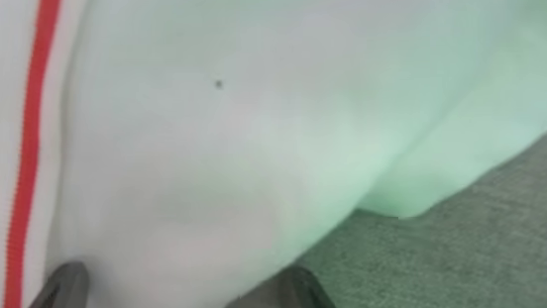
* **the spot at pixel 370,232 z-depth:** 100 millimetres
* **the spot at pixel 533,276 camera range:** 102 millimetres
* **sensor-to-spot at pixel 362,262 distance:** 100 millimetres
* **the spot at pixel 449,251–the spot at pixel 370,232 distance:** 15 millimetres
